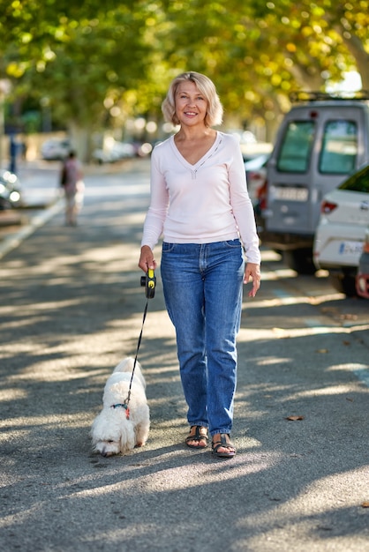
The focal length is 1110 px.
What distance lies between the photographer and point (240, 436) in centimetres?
612

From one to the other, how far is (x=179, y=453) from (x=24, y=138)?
74.7m

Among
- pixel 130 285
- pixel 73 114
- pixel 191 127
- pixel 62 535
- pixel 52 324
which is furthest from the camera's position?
pixel 73 114

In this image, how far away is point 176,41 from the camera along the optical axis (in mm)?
45156

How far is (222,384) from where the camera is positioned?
568 centimetres

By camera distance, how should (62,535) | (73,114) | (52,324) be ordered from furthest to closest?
(73,114), (52,324), (62,535)

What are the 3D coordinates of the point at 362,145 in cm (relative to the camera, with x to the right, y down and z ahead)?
(219, -160, 1362)

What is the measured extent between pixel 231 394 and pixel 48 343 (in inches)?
160

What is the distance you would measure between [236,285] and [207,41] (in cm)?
3873

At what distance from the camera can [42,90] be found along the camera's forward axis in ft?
200

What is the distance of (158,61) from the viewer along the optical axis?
58.8 m

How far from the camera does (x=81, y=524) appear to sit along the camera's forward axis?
4609mm

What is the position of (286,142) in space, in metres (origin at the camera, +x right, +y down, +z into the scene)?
(1.33, -1.75, 14.47)

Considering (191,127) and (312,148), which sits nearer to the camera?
(191,127)

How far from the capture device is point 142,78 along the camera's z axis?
184 ft

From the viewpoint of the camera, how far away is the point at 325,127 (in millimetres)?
13945

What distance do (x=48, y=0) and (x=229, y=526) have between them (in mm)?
16378

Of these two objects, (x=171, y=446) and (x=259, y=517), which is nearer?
(x=259, y=517)

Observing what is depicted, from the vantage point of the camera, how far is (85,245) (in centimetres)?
1978

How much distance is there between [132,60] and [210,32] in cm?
1512

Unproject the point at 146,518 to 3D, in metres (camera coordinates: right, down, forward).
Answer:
(-0.16, 1.02, 4.68)

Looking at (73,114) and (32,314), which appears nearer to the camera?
(32,314)

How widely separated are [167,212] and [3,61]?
28.0 meters
